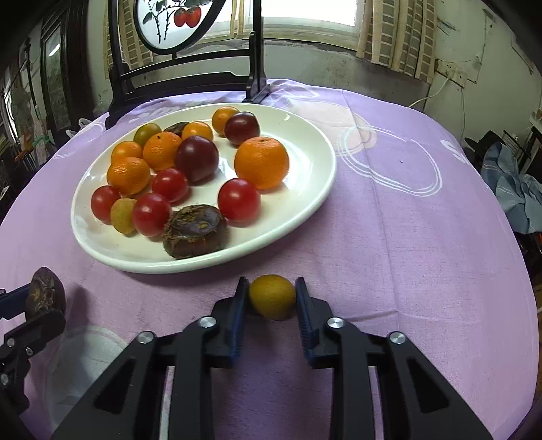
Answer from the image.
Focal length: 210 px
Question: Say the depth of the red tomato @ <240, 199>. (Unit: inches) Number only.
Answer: 5.1

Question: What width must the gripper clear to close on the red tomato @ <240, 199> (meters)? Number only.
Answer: 0.028

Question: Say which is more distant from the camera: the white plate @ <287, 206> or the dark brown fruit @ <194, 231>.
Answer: white plate

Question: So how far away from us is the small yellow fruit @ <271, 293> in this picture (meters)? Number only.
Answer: 0.105

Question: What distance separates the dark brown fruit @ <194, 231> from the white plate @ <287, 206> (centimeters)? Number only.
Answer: 7.1

